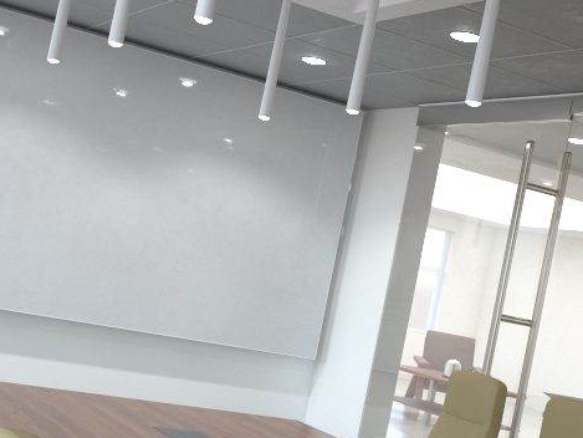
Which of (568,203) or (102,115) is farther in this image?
(102,115)

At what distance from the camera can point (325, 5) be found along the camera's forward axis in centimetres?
719

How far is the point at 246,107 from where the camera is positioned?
403 inches

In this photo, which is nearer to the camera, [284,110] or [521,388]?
[521,388]

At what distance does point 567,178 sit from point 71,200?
412cm

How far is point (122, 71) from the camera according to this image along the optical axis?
9645 millimetres

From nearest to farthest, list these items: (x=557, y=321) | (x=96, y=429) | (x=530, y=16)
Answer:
(x=96, y=429), (x=530, y=16), (x=557, y=321)

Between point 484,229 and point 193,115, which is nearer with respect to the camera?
point 484,229

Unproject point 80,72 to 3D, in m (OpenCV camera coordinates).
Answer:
(-1.82, -1.26, 9.46)

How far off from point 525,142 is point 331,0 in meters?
2.47

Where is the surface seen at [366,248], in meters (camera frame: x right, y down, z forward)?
(0.71, 0.28, 10.62)

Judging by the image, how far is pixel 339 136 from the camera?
10.7m

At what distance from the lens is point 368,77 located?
9.40 meters

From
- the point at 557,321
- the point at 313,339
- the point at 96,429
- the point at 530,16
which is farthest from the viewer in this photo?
the point at 313,339

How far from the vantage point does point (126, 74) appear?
9661 mm

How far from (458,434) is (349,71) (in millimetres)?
4032

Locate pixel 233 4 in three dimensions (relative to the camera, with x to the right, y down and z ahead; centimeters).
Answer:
(-41, -149, 769)

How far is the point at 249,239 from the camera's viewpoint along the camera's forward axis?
10.3m

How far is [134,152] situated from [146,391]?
2.22m

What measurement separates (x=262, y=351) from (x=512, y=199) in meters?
3.09

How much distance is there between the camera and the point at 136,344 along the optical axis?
1005cm

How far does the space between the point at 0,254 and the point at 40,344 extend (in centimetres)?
94

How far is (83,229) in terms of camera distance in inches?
376
